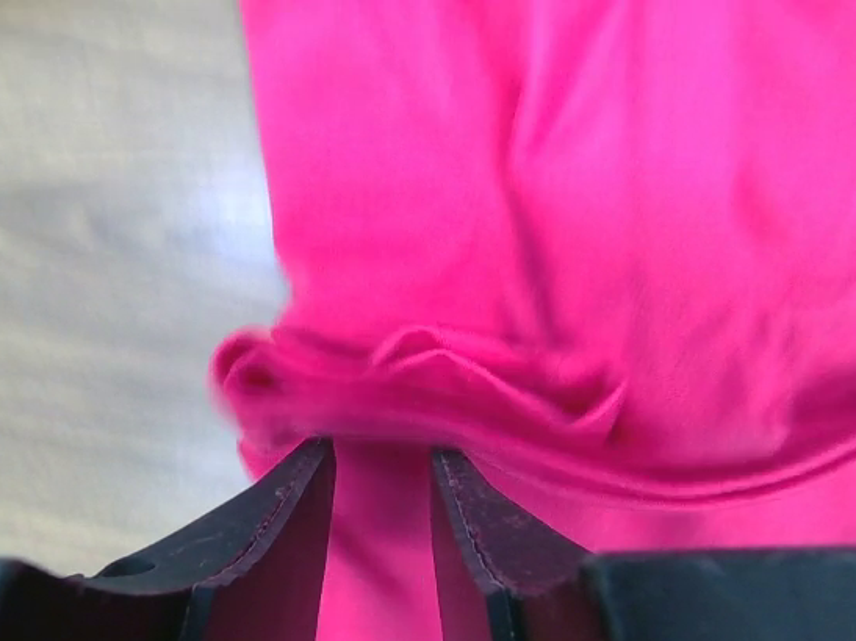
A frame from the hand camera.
**Is the gripper pointing at the magenta-red t-shirt seen at 556,205 tightly enough, meaning within 24 mm?**
nope

**Depth to the magenta-red t-shirt seen at 556,205, please.**
152 mm

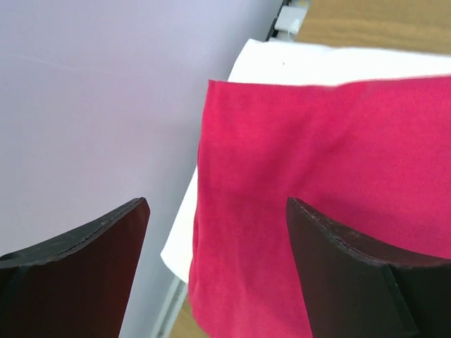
**Is the gripper pointing at the cream shirt seen at 282,59 tightly enough, meaning within 20 mm?**
nope

**Depth to the magenta shirt seen at 317,177, please.**
172 mm

